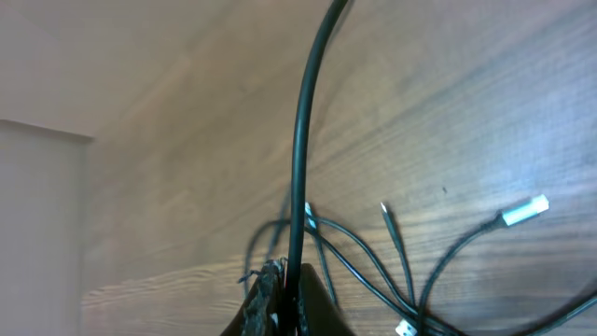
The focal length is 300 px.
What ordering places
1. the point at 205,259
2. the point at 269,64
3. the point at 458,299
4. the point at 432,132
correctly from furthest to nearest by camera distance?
the point at 205,259 → the point at 269,64 → the point at 432,132 → the point at 458,299

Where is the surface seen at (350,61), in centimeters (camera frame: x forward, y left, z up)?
(32.5, -5.8, 11.3)

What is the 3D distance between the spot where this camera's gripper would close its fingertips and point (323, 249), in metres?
0.229

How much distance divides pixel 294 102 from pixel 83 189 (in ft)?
2.416

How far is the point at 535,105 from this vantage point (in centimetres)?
21.9

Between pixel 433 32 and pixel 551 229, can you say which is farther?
pixel 433 32

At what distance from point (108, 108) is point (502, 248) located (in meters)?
0.759

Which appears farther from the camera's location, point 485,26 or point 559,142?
point 485,26

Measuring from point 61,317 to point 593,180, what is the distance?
0.945m

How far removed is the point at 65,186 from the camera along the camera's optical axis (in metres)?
0.786

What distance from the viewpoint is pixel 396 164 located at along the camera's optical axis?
27.9 centimetres

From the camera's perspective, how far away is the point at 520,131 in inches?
8.78

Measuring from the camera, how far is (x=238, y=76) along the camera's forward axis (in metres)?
0.446

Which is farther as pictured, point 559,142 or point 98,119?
point 98,119

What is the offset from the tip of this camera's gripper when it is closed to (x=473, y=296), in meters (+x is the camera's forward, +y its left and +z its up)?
(0.133, -0.135, -0.064)

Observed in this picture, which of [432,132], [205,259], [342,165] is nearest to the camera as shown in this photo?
[432,132]

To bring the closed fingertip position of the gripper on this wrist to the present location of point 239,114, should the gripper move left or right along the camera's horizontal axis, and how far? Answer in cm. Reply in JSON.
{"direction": "left", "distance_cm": 8.1}

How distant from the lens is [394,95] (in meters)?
0.289

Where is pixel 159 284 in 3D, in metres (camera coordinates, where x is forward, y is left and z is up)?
(0.511, 0.233, -0.200)

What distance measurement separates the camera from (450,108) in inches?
10.08

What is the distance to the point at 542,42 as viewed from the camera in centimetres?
22.1

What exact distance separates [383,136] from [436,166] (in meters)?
0.056

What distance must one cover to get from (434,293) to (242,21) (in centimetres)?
43.4

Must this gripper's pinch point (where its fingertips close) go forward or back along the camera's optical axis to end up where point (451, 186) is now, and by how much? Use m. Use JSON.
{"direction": "forward", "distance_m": 0.153}

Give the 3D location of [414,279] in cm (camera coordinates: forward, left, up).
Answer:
(25.6, -10.1, -9.6)

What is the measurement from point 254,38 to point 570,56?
1.157ft

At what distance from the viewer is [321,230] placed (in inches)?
12.65
